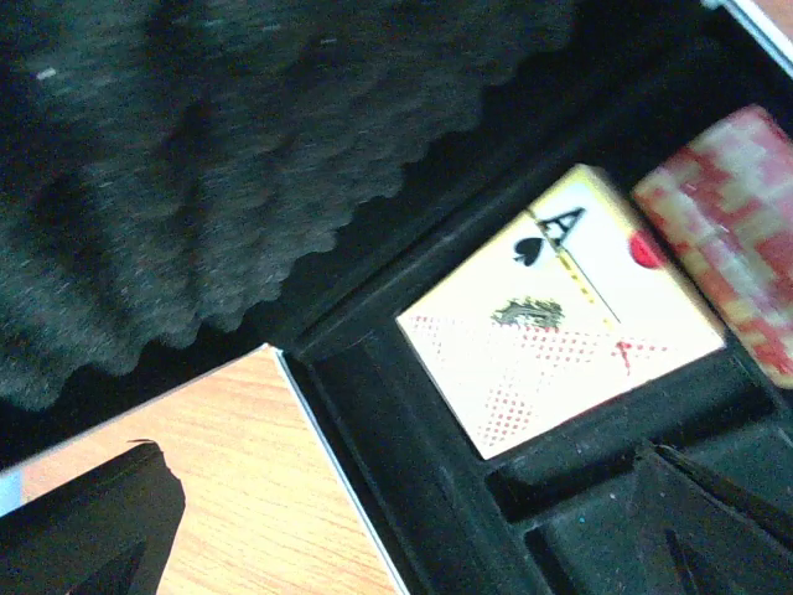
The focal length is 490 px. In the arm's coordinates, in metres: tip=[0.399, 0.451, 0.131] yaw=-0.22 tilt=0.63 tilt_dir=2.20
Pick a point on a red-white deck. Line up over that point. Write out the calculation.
Red-white deck: pixel (564, 325)
Where the gripper would land: (523, 383)
Offset right in the image ≈ 0.013 m
Offset up in the image ≈ 0.021 m
Image right, in the arm's axes = (cos(yaw), sin(yaw)) = (cos(-0.22), sin(-0.22)) = (0.976, -0.218)
Image up, in the arm's axes = (-sin(yaw), cos(yaw)) = (0.218, 0.976)
Move = offset right · image right + offset up · image up = 0.013 · (0.976, -0.218) + 0.021 · (0.218, 0.976) = (0.017, 0.018) m
Target = tip + move = (0.399, 0.451) + (0.017, 0.018) = (0.416, 0.469) m
Length of the move = √(0.017² + 0.018²) = 0.025 m
Lined up before moving (within 0.02 m)? 0.025 ≥ 0.02, so no
